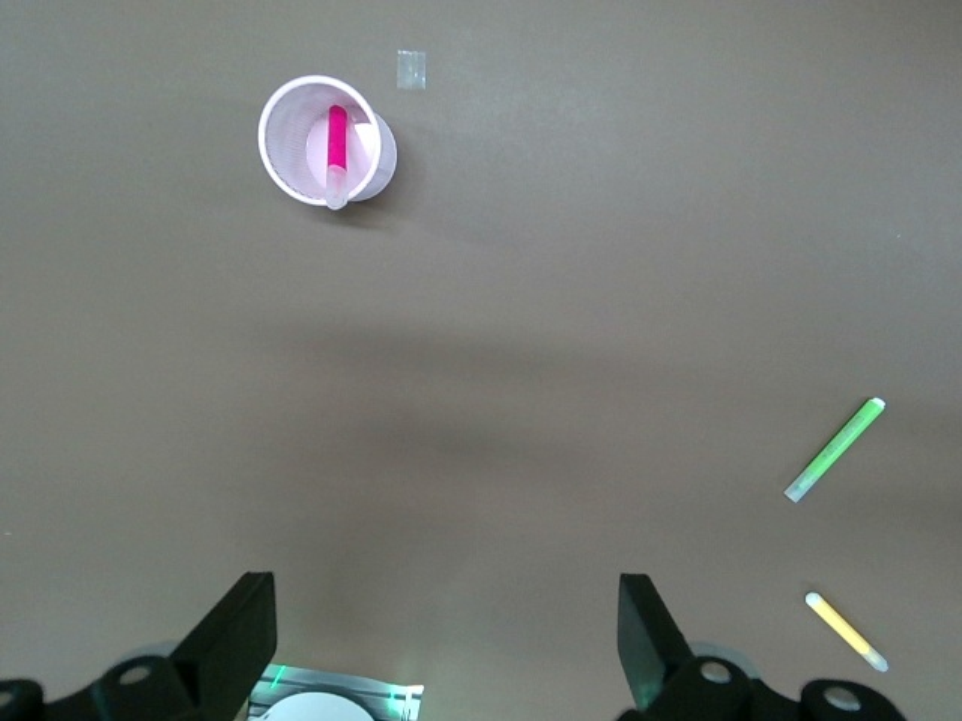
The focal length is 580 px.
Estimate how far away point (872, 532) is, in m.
0.616
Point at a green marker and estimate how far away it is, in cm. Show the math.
Pixel: (869, 412)
Edges: (788, 498), (879, 400)
Size in pixels = √((879 − 788)² + (498 − 400)²) = 134 px
Real size ≈ 13.1 cm
Depth = focal length × real size ÷ size in pixels = 580 × 13.1 ÷ 134 = 56.7 cm
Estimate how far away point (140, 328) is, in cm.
56.6
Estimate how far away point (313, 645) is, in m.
0.664
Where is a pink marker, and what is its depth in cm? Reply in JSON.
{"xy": [335, 194], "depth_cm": 42.7}
